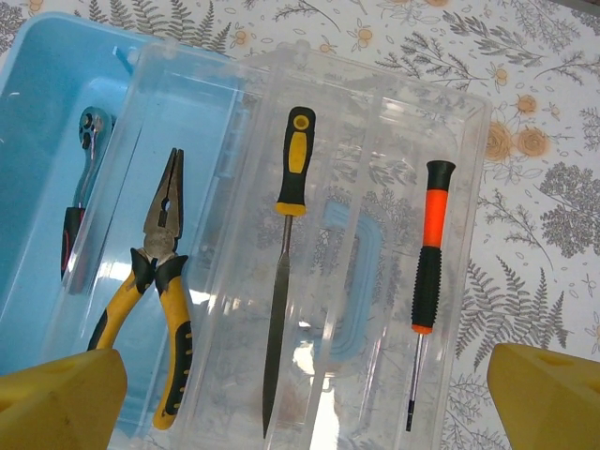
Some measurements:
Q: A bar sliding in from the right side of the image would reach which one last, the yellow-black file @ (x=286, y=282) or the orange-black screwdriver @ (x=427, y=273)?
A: the yellow-black file
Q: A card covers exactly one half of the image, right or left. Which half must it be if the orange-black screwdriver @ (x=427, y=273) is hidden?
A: right
